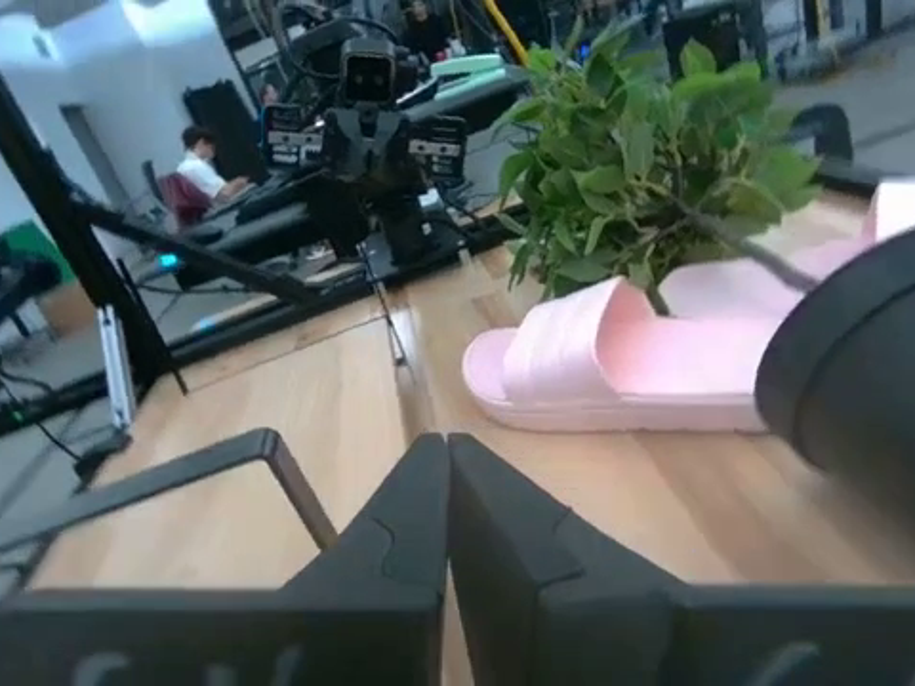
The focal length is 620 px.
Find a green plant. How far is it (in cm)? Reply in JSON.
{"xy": [650, 153], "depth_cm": 40.8}
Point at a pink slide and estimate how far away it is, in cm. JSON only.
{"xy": [603, 368], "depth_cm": 35.8}
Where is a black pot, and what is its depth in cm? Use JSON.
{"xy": [883, 370], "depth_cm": 21.4}
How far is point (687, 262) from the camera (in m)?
0.449
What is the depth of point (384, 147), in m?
0.525
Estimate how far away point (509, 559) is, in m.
0.069
